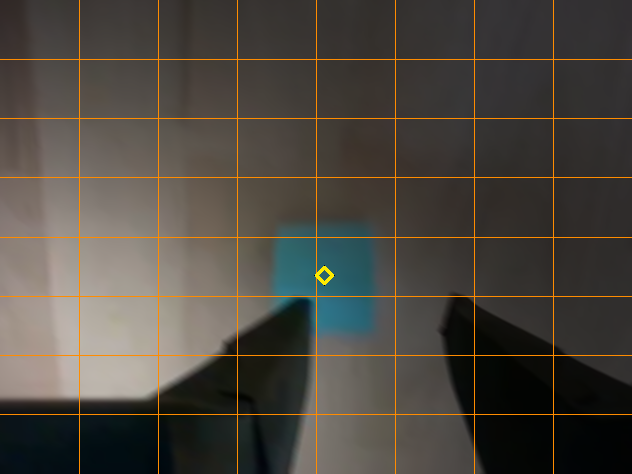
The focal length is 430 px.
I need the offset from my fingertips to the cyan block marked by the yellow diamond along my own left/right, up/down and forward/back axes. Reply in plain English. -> Measured from the fingertips in the gripper frame, the cyan block marked by the yellow diamond lies 1.6 cm left, 0.5 cm up and 1.2 cm forward.
